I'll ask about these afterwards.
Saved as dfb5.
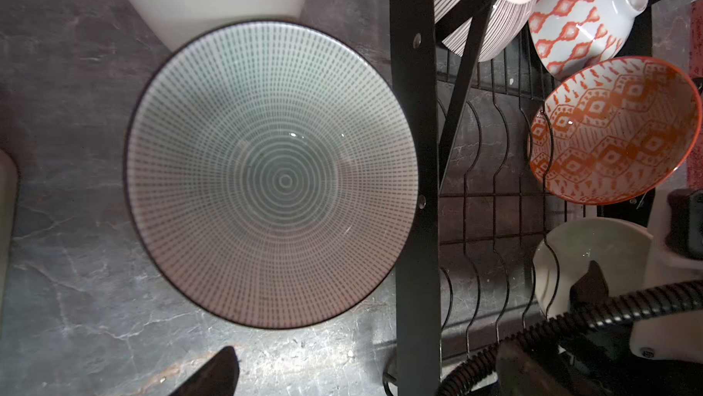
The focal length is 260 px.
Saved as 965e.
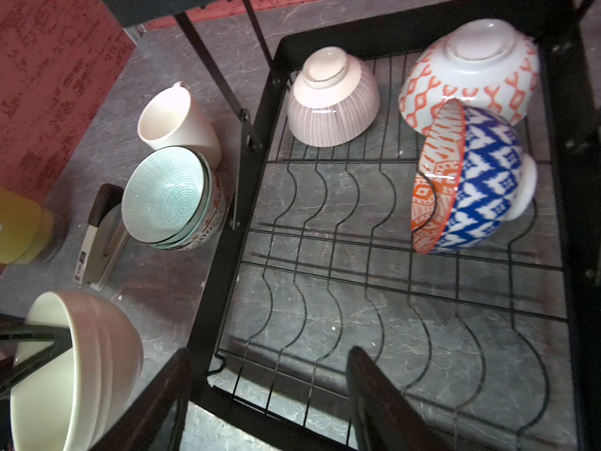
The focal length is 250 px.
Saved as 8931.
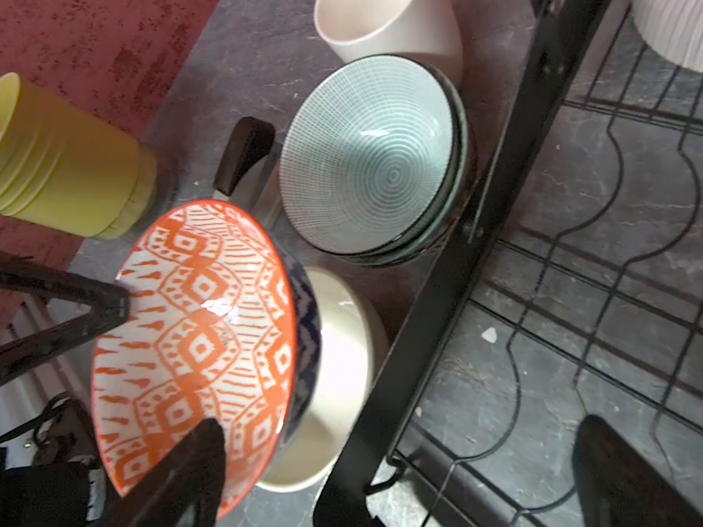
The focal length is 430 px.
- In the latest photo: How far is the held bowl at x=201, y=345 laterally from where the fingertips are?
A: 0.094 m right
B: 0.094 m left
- B
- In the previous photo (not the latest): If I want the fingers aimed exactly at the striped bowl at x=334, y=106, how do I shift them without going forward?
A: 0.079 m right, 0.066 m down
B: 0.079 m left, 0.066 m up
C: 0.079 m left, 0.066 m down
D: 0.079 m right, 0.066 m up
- D
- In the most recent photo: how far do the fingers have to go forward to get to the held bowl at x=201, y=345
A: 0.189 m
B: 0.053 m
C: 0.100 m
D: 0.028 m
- C
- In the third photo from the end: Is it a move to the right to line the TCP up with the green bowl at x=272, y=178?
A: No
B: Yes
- A
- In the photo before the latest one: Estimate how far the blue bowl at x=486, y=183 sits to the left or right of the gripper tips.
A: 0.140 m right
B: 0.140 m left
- A
